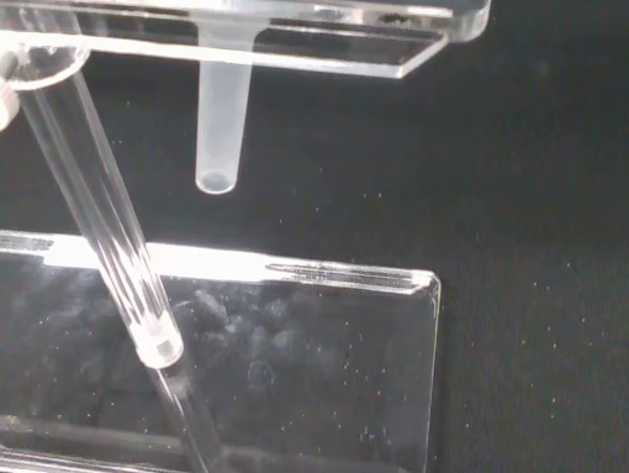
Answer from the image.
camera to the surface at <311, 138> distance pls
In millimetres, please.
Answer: 355 millimetres
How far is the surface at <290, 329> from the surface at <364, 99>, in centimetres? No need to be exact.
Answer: 14 centimetres
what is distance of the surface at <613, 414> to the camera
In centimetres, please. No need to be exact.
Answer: 26 centimetres
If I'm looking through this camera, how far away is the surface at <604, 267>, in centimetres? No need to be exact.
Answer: 30 centimetres
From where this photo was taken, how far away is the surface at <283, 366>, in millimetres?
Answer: 274 millimetres
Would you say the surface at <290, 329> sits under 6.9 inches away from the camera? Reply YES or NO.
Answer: NO
